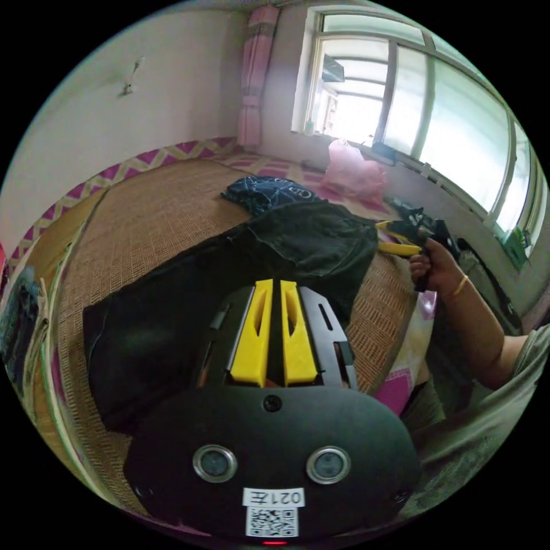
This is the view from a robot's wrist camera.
I'd like to know which is nearer the camera: point x=289, y=149 or point x=238, y=148. Tell me briefly.
Point x=289, y=149 is closest.
Now find how far point x=245, y=139 is from point x=289, y=149. A rough figure will do. Tell me briefly.
Roughly 0.5 m.
Please tell me the depth of point x=180, y=160 as seen from the camera. A rough figure will do. Tell me briefly.
That's 1.3 m.
Estimate how far point x=238, y=148 lies from point x=251, y=159 in the physical scene. A rough figure will do. Tell me briefly.
~0.7 m
Could you estimate how far point x=251, y=159 is from the camera? A rough figure will do. Tell me briefly.
Depth: 1.3 m.
Could you estimate how far point x=315, y=146 is from the camera? A rough figure will do. Tell me briefly.
The depth is 1.1 m.
What's the 3D distance point x=180, y=160 to point x=315, y=146? A rough figure will do. Tell me briefly.
Around 1.4 m, point to point.
the camera and point x=245, y=139 less than 0.9 m apart? Write 1 for yes and 0 for no.
0
